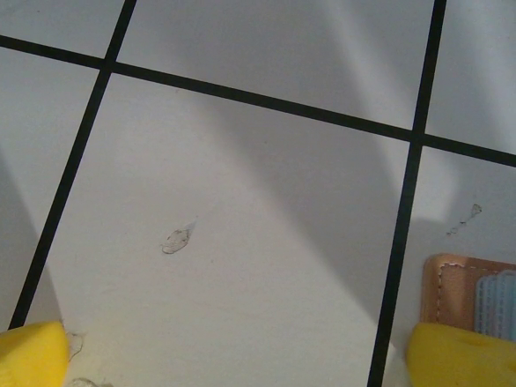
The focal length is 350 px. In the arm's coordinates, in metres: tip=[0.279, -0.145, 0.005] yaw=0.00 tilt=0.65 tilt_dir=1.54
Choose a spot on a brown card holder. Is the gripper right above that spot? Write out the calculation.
Brown card holder: at (450, 277)
Where the gripper would land: (237, 339)
Offset right in the picture ≈ 0.060 m
Offset up in the picture ≈ 0.016 m
Picture right, in the arm's axes = (cos(yaw), sin(yaw)) = (cos(0.00), sin(0.00)) = (1.000, 0.000)
Picture up, in the arm's axes = (-sin(yaw), cos(yaw)) = (0.000, 1.000)
Move = offset right × picture right + offset up × picture up = 0.060 × (1.000, 0.000) + 0.016 × (0.000, 1.000) = (0.060, 0.016) m
Goal = tip + move = (0.279, -0.145) + (0.060, 0.016) = (0.339, -0.129) m
Length of the move = √(0.060² + 0.016²) = 0.062 m
Lined up (within 0.02 m)? 0.062 ≥ 0.02, so no
